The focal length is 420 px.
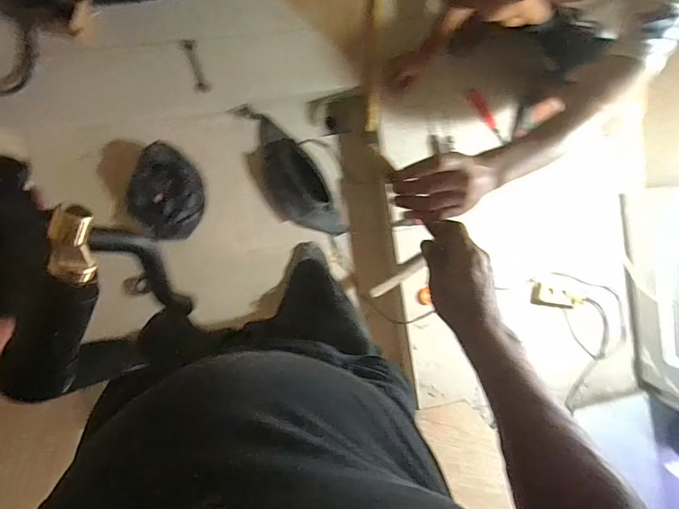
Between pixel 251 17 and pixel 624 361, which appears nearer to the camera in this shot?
pixel 251 17

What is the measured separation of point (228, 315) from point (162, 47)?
76.9 centimetres

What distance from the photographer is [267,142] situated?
1.29 metres

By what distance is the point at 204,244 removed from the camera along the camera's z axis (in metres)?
1.29

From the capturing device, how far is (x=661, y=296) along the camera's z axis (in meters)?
1.28

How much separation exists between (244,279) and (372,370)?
87.5 centimetres

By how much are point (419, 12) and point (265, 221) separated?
0.73 m

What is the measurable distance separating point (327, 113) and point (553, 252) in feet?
3.26

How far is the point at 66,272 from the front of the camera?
255mm

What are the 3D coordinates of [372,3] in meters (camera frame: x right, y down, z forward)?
(0.091, -0.700, 1.183)

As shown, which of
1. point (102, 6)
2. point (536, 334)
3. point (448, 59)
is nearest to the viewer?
point (102, 6)

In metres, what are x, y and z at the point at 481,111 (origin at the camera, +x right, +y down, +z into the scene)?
(0.424, -0.426, 1.266)

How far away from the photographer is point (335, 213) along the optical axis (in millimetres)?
1317

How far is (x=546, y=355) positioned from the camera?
4.532 ft

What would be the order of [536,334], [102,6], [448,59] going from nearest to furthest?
[102,6] < [448,59] < [536,334]

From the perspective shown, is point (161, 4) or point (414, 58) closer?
point (161, 4)

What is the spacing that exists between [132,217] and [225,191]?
279mm

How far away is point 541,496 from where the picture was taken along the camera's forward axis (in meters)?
0.38

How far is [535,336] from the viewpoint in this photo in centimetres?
138.5

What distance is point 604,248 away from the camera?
1440mm

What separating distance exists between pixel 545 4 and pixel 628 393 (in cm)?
123.5

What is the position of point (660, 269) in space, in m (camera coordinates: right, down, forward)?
(0.959, 0.045, 1.270)

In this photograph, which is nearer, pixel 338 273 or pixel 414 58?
pixel 414 58
